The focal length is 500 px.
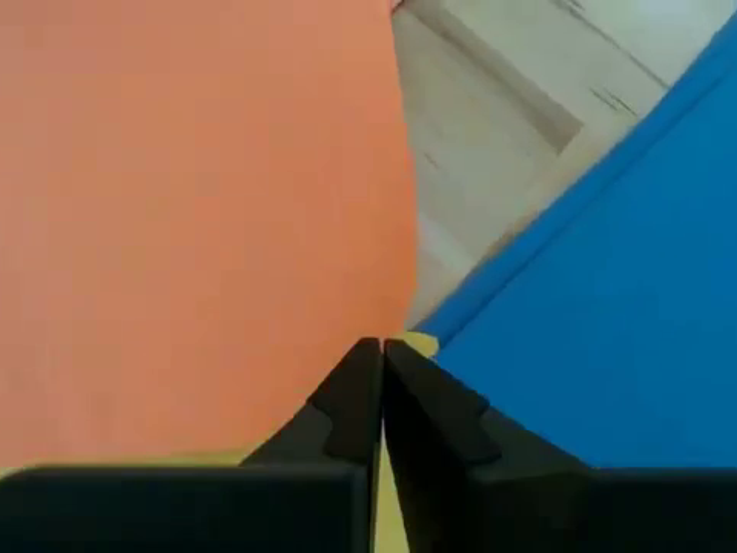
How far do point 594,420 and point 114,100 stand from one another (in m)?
0.200

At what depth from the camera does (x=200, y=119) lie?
17.5 centimetres

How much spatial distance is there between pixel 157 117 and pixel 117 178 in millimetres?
27

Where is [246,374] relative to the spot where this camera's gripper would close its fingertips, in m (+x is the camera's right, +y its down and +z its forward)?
(-0.044, 0.012, 0.047)

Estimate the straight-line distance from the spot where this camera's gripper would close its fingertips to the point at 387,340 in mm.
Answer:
8

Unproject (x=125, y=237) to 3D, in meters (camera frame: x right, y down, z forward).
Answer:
(-0.081, -0.013, 0.161)

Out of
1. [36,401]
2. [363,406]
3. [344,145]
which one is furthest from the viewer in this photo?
[344,145]

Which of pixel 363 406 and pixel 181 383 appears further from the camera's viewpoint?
pixel 181 383

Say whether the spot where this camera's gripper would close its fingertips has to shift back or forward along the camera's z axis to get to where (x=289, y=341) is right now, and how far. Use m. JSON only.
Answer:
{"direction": "forward", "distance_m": 0.052}

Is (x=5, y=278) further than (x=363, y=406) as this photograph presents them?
Yes

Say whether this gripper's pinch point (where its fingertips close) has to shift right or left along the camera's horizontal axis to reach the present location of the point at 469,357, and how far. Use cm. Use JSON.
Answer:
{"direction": "right", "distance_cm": 2.9}

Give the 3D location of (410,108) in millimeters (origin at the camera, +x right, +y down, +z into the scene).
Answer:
(16, -65, 194)

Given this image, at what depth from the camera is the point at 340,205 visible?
17.6cm

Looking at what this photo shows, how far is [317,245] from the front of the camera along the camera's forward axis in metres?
0.171

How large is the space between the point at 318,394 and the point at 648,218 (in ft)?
0.558

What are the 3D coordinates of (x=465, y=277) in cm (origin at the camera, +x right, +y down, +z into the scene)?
(3.4, 0.0, 17.8)

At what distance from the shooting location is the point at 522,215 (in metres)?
0.188

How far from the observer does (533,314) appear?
17.8cm

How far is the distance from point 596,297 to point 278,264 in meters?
0.114

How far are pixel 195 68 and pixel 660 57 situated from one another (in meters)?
0.194

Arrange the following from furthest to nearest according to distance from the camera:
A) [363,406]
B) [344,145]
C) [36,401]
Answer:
[344,145] → [36,401] → [363,406]

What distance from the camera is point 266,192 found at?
0.172 m

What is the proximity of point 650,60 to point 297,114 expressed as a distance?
15.4 cm

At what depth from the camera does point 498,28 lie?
0.211 meters

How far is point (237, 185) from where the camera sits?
0.171m

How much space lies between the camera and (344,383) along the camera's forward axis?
0.263ft

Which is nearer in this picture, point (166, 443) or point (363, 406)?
point (363, 406)
